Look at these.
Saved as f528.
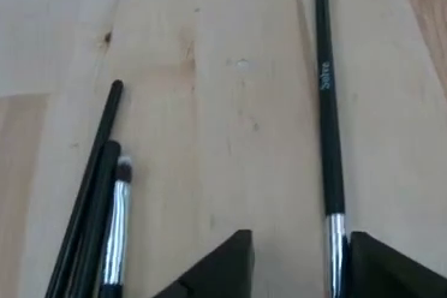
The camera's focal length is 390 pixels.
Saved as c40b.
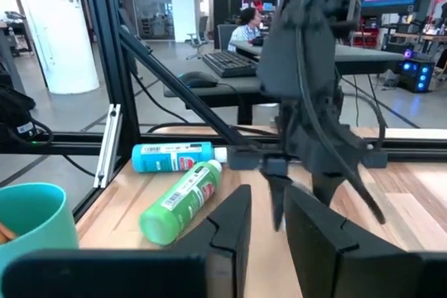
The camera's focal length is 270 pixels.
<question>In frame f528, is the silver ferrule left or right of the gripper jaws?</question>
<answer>left</answer>
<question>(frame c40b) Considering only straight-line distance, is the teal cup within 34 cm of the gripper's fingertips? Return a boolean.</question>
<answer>true</answer>
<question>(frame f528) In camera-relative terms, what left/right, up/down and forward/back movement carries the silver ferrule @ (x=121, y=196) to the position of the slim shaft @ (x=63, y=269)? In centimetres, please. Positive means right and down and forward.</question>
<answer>-1.1, 1.7, -0.8</answer>
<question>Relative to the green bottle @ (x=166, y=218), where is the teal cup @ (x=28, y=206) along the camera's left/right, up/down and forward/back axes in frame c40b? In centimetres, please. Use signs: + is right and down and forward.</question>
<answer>-8.7, -3.2, -9.2</answer>
